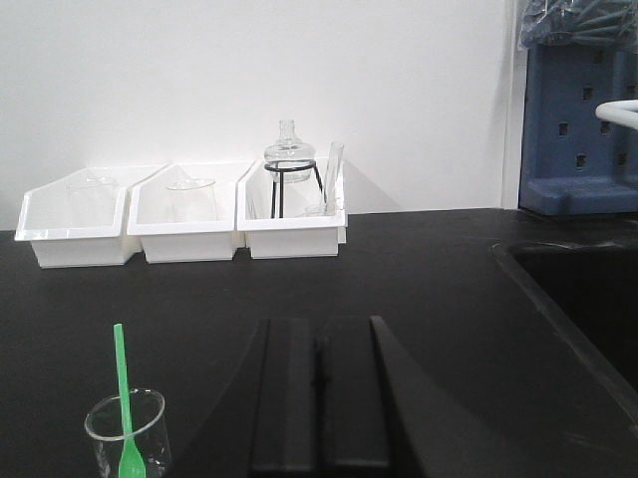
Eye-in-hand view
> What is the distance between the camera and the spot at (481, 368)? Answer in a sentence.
Along the camera's viewing axis, the spot at (481, 368) is 44.3 centimeters out.
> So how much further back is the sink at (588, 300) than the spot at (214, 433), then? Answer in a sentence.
Measured from the camera, the sink at (588, 300) sits behind the spot at (214, 433) by 55.5 centimeters.
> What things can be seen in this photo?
There are white bins, clear glassware on a black stand, a clear cup with a green utensil, a dark countertop, a blue panel and dark gripper fingers.
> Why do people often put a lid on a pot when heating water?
A lid keeps heat in, so the water boils sooner.
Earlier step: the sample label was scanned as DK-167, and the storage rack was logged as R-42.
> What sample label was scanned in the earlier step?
The sample label was DK-167.
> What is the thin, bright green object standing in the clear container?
It is a green spoon or spatula-like utensil.
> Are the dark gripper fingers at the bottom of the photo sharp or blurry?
The dark gripper fingers look blurry.
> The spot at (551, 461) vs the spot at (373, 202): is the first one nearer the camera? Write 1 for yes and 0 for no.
1
